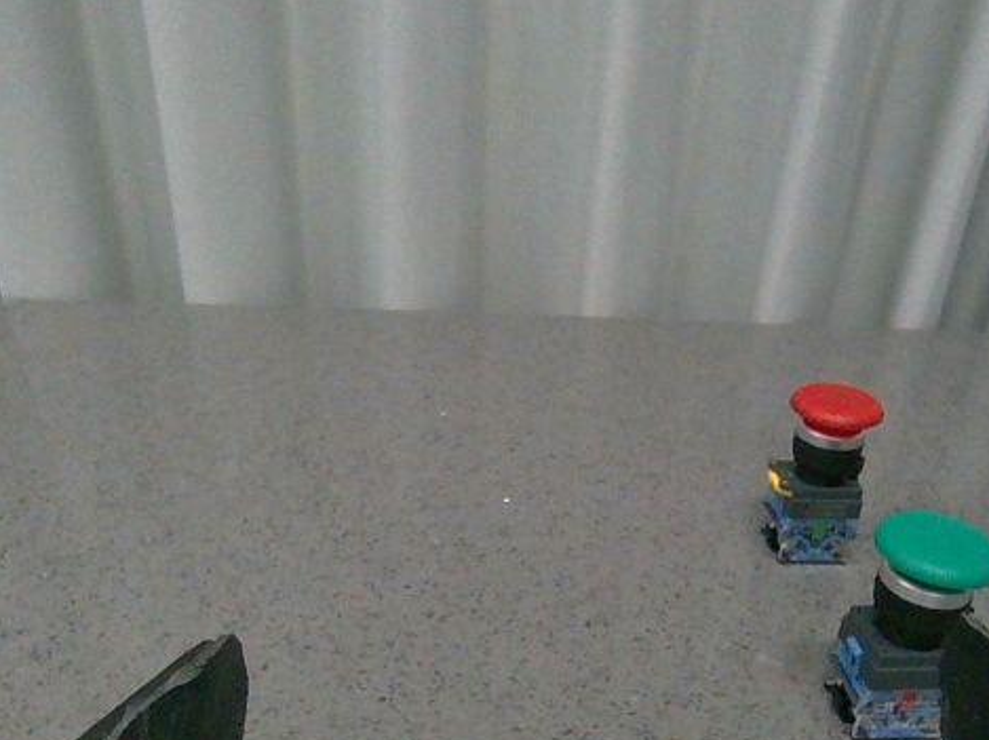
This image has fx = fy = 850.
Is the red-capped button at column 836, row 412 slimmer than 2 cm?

No.

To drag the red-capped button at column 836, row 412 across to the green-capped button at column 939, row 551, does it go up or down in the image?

Down.

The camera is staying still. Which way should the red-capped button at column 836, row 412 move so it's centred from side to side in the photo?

Left.

